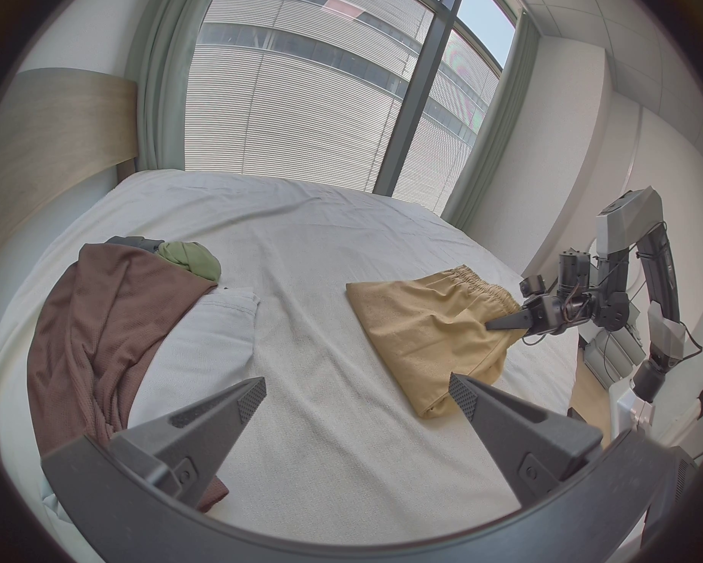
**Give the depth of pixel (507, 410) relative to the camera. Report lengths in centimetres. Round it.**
5 cm

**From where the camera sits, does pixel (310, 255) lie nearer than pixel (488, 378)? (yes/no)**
No

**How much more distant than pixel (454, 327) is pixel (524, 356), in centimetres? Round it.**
9 cm

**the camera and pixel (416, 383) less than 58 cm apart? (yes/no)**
Yes

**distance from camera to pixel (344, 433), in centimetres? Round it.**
18 cm

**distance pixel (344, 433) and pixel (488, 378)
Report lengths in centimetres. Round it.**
20 cm

